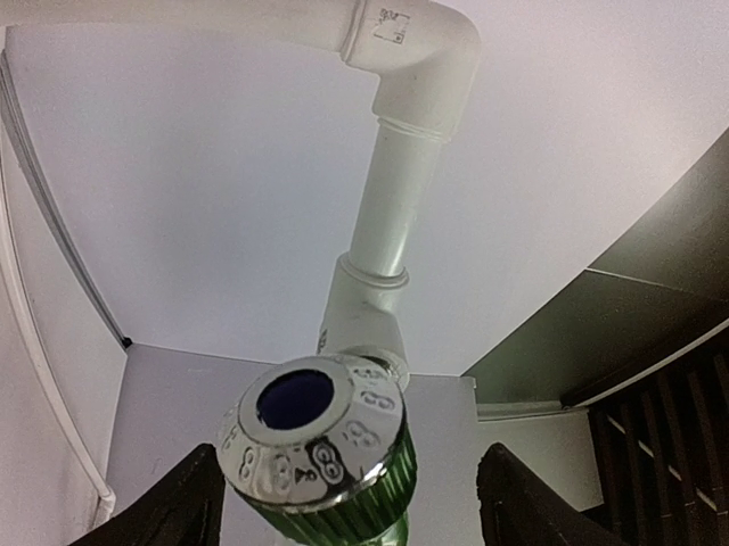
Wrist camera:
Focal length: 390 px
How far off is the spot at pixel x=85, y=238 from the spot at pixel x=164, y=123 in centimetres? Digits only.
30.6

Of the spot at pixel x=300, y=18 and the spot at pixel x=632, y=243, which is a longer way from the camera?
spot at pixel x=632, y=243

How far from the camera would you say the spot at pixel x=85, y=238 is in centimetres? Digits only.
54.9

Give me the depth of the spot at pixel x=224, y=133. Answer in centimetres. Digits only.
41.2

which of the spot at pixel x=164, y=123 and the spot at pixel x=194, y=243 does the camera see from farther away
spot at pixel x=194, y=243

